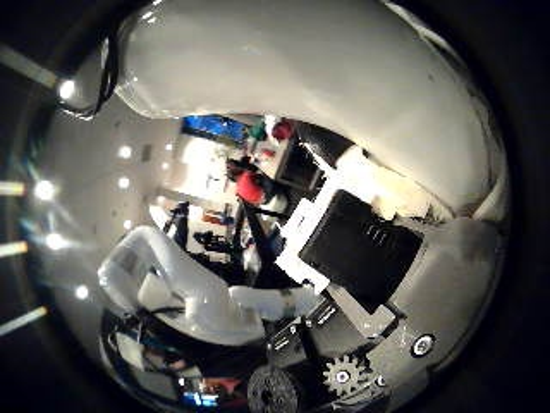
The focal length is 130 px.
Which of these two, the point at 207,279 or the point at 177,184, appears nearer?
the point at 207,279

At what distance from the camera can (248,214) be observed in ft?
3.462

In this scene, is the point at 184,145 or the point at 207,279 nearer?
the point at 207,279

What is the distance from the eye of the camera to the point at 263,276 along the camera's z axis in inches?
23.03

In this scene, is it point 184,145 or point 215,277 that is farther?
point 184,145

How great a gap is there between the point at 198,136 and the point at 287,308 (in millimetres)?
6635

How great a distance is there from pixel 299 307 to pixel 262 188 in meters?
1.806

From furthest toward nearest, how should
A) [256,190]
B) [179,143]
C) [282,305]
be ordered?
[179,143] > [256,190] > [282,305]

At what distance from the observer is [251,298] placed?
0.970ft

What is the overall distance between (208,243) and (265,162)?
1228 millimetres

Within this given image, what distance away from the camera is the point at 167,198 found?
175.84 inches

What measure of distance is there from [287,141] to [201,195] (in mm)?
5224

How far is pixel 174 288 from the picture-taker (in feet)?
0.591

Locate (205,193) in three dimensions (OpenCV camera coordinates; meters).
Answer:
(-2.967, -0.437, 5.332)

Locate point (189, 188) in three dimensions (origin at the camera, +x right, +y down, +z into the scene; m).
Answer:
(-3.618, -0.659, 5.075)

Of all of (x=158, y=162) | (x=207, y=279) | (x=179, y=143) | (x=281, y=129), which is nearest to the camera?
(x=207, y=279)

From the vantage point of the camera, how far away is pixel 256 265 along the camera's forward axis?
1.954 feet

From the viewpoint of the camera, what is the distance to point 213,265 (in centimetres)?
79.5

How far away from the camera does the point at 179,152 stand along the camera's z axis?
472.5 centimetres

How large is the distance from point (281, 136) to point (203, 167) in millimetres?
5084

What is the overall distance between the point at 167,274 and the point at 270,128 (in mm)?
1473

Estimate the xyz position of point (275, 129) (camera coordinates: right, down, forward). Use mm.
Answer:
(29, -761, 1239)

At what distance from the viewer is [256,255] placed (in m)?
0.630
